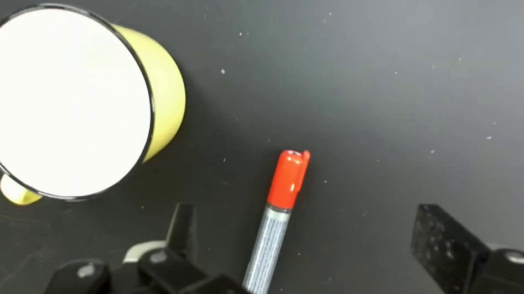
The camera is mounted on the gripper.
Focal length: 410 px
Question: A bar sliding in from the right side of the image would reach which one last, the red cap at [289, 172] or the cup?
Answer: The cup.

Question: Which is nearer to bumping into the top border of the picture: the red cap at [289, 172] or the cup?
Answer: The cup.

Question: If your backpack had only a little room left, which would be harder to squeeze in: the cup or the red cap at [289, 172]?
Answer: The cup.

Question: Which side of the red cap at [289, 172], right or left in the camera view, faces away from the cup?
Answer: Right.

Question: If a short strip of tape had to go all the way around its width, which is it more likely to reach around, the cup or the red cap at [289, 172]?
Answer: The red cap.

